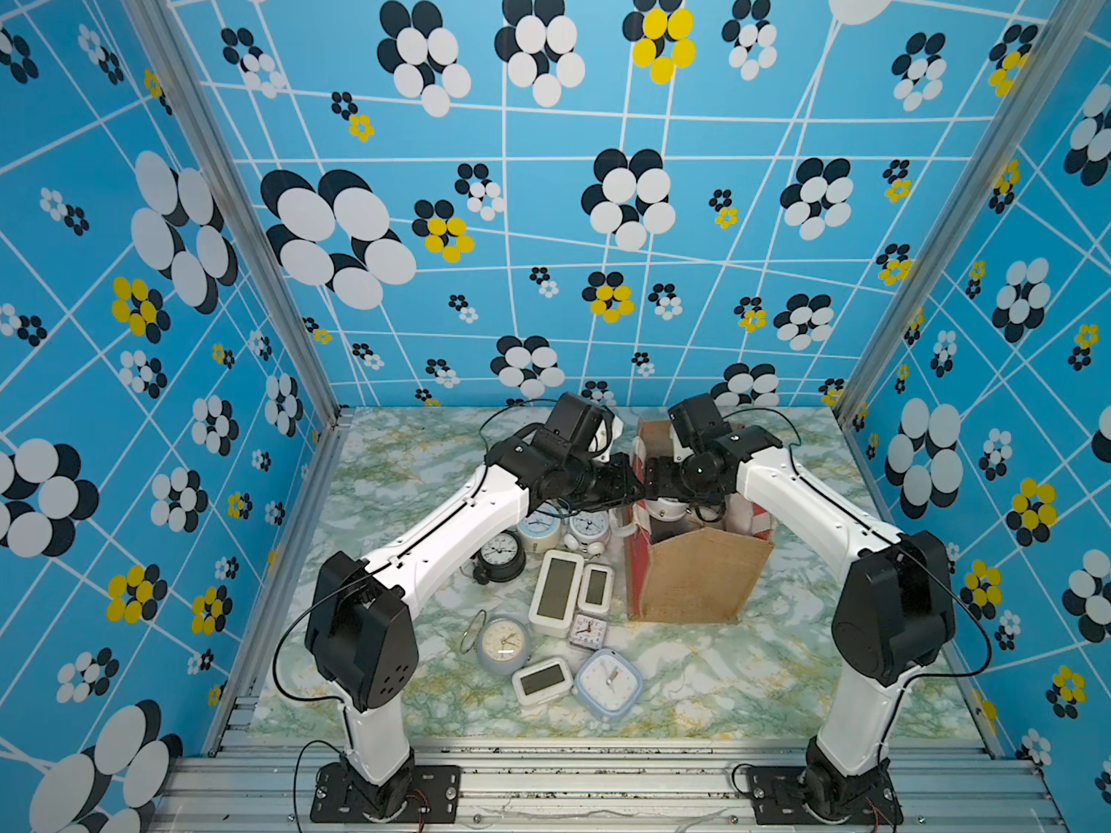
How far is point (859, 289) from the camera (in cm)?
102.3
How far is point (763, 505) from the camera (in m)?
0.62
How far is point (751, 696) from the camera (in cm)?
83.8
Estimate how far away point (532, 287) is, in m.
1.03
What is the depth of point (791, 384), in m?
1.22
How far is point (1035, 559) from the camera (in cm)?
79.0
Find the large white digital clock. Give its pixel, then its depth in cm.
(554, 607), 89.1 cm
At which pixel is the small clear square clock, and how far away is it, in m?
(586, 632), 0.882 m
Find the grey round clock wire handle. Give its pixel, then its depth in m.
(501, 643), 0.847 m
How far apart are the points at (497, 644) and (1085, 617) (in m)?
0.81
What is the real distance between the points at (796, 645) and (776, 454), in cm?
43.0
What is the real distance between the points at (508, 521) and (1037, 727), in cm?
84.4
